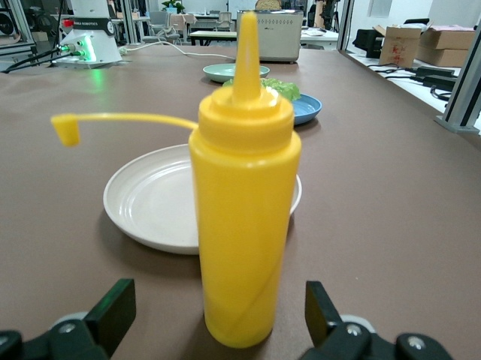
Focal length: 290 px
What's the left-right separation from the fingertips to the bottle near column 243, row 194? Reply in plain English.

Something like 0.4 in to the right.

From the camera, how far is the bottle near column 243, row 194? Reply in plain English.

Around 4.3 in.

